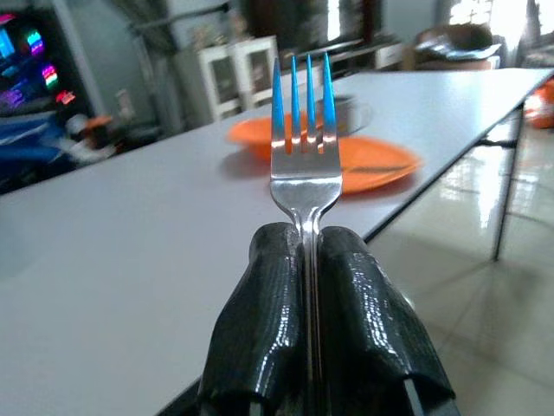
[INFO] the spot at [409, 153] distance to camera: 546 mm.
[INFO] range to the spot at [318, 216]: 111 mm.
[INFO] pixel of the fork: [305, 138]
